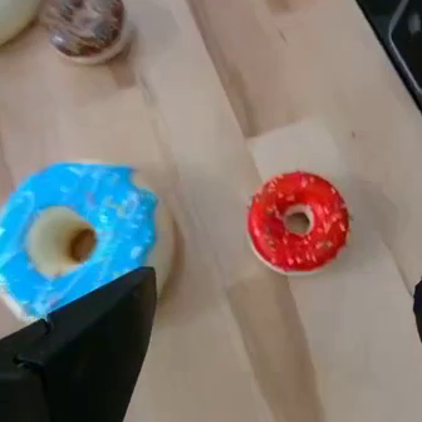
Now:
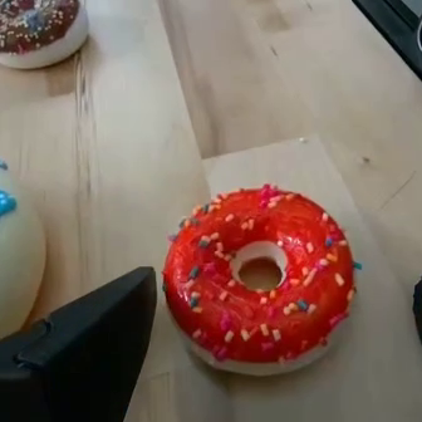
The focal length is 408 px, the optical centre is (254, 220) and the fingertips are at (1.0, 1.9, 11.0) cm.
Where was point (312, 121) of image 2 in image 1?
[318, 103]
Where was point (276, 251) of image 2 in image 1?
[307, 210]
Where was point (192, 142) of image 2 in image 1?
[237, 127]
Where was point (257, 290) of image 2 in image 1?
[300, 235]
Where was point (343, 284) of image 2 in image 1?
[344, 230]
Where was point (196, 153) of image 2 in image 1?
[241, 136]
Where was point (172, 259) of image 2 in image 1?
[251, 221]
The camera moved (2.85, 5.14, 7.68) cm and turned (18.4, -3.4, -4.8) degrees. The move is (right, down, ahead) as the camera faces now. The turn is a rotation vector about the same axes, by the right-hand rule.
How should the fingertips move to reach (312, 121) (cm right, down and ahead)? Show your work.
Match in image 1: (318, 103)
Lens distortion: small
Corrected for the turn = (318, 103) rotated by (-18.4, 3.4, 4.8) degrees = (344, 243)
Parallax in y = 243 - 121 = 122 px
Pixels from centre = 243 - 220 = 23 px
Depth = (focal length × move down - pixels from centre × move ahead) / parallax = (408 × 5.14 - 23 × 7.68) / 122 = (2097.12 - 176.64) / 122 = 1920.48 / 122 = 15.7 cm
Right of the camera = (x - centre x) × depth / focal length = (312 - 254) × 15.7 / 408 = 2.2 cm
Down from the camera = (y - centre y) × depth / focal length = (121 - 220) × 15.7 / 408 = -3.8 cm
From the fingertips = (right, down, depth) - fingertips = (2.2, -3.8, 15.7) - (1.0, 1.9, 11.0) = (1.2, -5.7, 4.7) cm
Between the fingers? no
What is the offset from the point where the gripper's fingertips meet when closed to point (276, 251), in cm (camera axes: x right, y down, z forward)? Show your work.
Match in image 1: (307, 210)
Lens distortion: small
Corrected for the turn = (307, 210) rotated by (-18.4, 3.4, 4.8) degrees = (330, 351)
Parallax in y = 351 - 251 = 100 px
Pixels from centre = 351 - 220 = 131 px
Depth = (focal length × move down - pixels from centre × move ahead) / parallax = (408 × 5.14 - 131 × 7.68) / 100 = (2097.12 - 1006.08) / 100 = 1091.04 / 100 = 10.9 cm
Right of the camera = (x - centre x) × depth / focal length = (276 - 254) × 10.9 / 408 = 0.6 cm
Down from the camera = (y - centre y) × depth / focal length = (251 - 220) × 10.9 / 408 = 0.8 cm
From the fingertips = (right, down, depth) - fingertips = (0.6, 0.8, 10.9) - (1.0, 1.9, 11.0) = (-0.4, -1.1, -0.1) cm
Between the fingers? maybe
